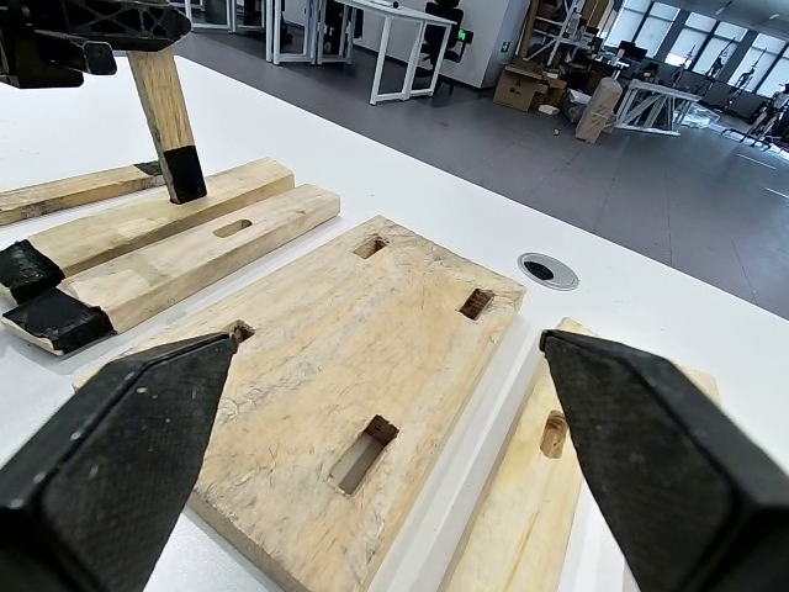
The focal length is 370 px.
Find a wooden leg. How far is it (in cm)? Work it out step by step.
Pixel: (160, 91)
Opposite edges: (150, 129), (188, 119)
Apparent size = sqrt((188 - 150)^2 + (129 - 119)^2) = 39 px
True size: about 2.5 cm
Depth = focal length * true size / apparent size = 370 * 2.5 / 39 = 23.7 cm
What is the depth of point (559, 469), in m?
0.178
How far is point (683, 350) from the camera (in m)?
0.309
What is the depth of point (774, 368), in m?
0.319
